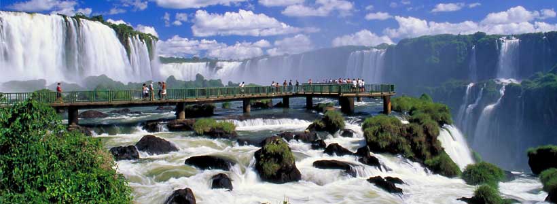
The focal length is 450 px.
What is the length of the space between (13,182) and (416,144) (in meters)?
16.1

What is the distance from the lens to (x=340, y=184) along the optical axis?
15703 millimetres

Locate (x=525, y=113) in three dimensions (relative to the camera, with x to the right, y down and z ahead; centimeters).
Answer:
(3331, 151, 6109)

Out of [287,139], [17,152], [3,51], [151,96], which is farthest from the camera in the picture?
[3,51]

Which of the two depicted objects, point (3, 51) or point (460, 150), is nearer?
point (460, 150)

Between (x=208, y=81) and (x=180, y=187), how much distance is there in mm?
63194

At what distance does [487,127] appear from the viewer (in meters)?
59.7

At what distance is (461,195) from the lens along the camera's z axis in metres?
15.2

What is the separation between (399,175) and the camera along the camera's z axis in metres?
17.7

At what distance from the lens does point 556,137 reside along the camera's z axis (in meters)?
55.3

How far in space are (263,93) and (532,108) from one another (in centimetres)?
4457

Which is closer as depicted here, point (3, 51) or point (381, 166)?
point (381, 166)

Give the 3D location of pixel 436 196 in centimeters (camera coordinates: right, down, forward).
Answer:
(527, 316, 1512)

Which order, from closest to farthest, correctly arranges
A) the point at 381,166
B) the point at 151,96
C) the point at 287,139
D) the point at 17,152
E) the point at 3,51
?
the point at 17,152
the point at 381,166
the point at 287,139
the point at 151,96
the point at 3,51

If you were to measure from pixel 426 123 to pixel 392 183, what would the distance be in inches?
263

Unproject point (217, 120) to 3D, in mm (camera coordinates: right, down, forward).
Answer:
(-3484, 1071, 25953)

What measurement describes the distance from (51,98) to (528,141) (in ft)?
183

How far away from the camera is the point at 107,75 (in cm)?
6003

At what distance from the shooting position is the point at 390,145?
19781 mm

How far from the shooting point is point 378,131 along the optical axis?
20359 mm

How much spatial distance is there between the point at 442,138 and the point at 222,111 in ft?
56.9

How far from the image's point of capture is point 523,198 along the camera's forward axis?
15.8 m

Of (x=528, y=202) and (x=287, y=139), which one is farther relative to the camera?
(x=287, y=139)
